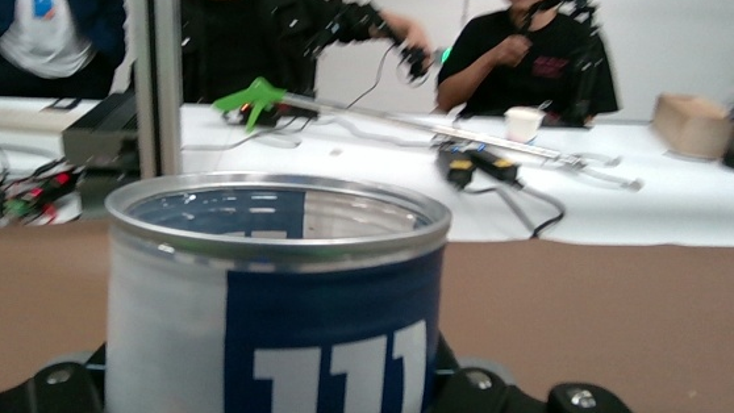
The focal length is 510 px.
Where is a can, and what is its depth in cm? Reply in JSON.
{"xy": [274, 311], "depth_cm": 9.5}
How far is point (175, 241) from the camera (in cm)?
9.7
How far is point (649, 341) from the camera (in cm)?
50.2
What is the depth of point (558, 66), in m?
1.665
